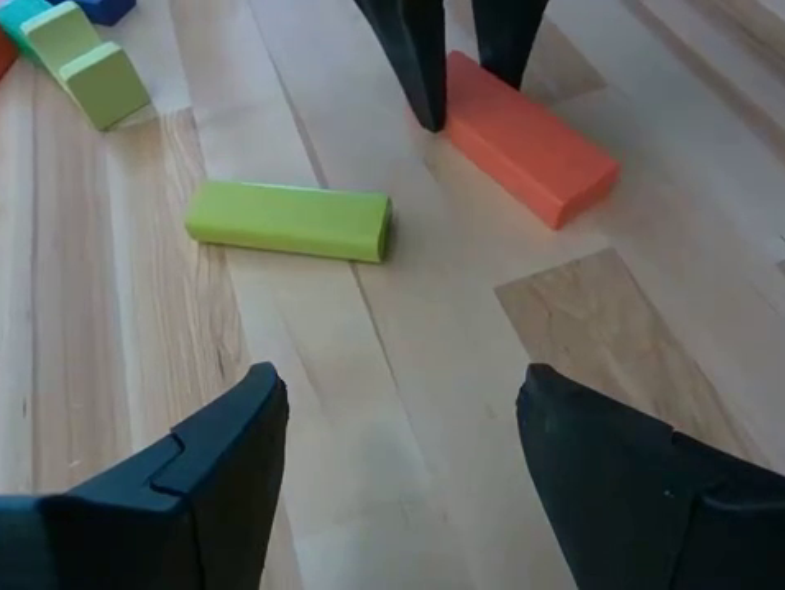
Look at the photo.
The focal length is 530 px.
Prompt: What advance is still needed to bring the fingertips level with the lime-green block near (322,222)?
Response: about 3.7 in

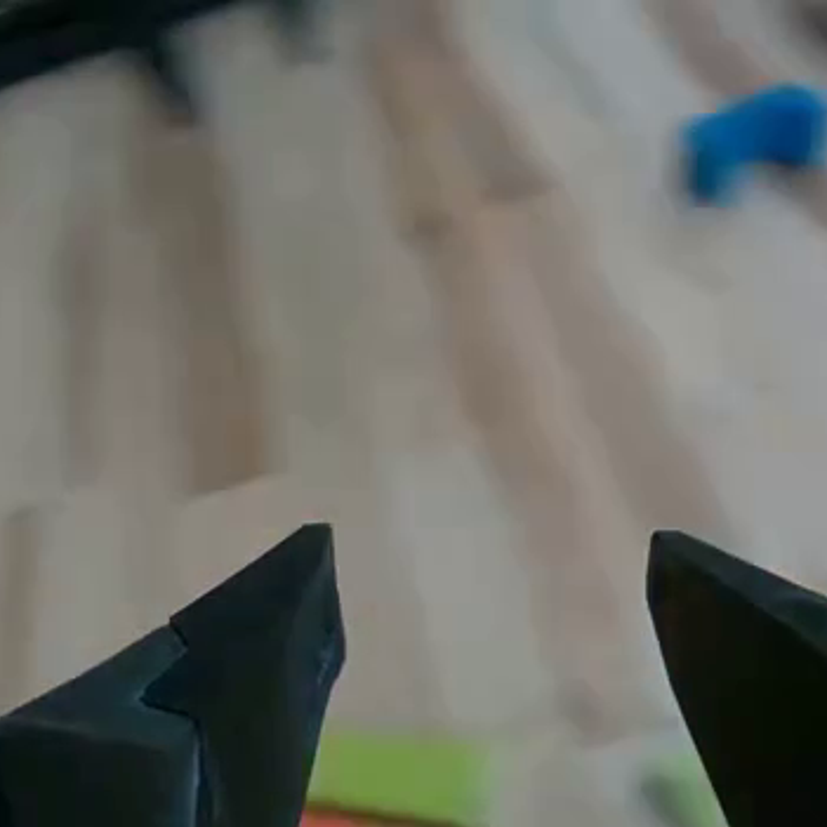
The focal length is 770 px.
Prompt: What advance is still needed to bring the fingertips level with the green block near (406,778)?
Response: about 3.9 in

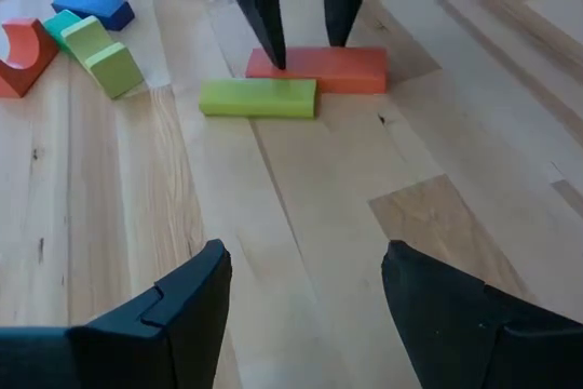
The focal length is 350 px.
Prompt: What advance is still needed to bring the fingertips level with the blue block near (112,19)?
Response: about 9.0 in

